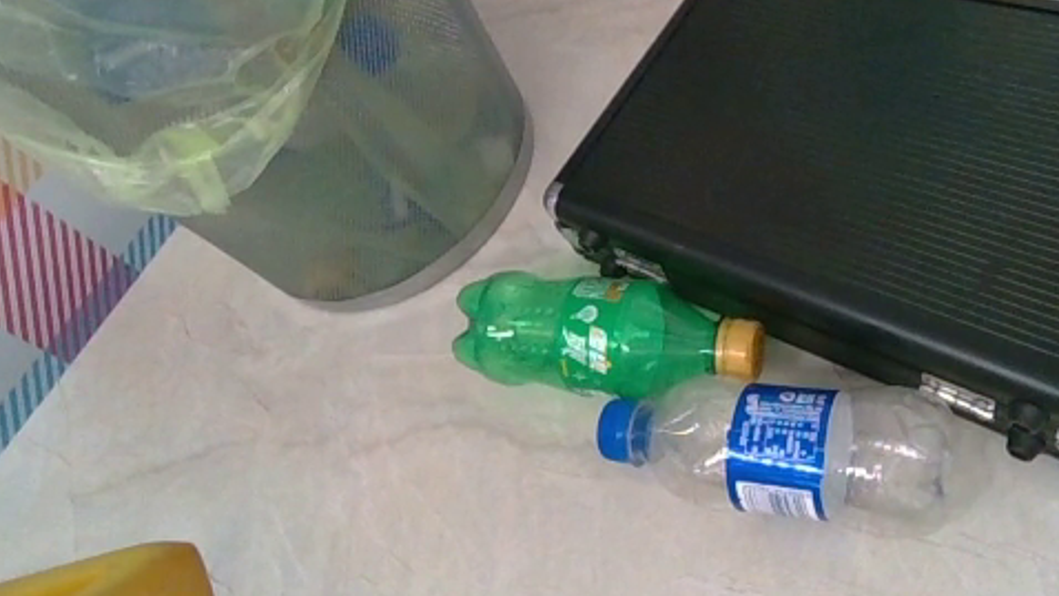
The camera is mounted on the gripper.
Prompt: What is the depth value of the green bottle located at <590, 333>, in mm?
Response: ~419 mm

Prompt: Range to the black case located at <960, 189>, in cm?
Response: ~38.9 cm

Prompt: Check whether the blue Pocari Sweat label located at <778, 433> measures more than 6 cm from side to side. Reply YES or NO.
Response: NO

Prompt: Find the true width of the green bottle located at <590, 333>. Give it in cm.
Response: ~5.4 cm

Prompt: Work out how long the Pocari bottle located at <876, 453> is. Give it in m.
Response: ~0.173 m

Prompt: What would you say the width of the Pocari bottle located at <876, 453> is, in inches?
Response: ~2.1 in

